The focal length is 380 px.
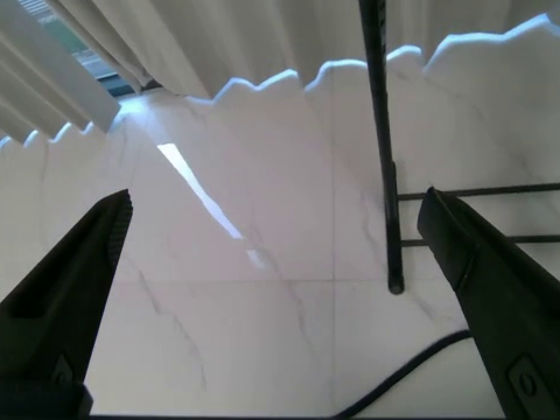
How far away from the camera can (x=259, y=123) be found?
4.636 feet

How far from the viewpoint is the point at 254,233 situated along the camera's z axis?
3.980 ft

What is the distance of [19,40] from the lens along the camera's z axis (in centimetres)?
126.7

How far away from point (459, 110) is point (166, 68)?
1043 millimetres

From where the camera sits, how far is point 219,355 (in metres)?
1.063

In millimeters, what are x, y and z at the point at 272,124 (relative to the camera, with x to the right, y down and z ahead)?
(-32, -314, 1395)

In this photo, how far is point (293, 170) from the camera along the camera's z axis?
1.280 meters

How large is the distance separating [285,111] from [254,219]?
17.36 inches

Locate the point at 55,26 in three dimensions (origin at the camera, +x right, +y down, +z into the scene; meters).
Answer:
(-0.854, -0.701, 1.358)

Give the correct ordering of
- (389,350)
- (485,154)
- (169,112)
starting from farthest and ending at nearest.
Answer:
(169,112), (485,154), (389,350)

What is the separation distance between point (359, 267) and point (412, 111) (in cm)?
55.0

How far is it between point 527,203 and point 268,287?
2.367ft

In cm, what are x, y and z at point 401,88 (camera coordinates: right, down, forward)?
(40.4, -40.9, 131.2)

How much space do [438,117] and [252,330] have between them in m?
0.864

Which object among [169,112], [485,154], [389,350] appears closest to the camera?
[389,350]

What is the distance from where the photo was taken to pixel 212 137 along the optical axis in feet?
4.745

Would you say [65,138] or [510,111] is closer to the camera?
[510,111]

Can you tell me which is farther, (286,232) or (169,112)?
(169,112)

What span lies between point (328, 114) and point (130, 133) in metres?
0.839

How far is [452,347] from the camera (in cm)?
93.7

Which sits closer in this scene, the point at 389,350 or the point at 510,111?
the point at 389,350

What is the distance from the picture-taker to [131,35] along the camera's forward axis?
1.315 meters

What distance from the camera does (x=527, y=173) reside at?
107.5 cm
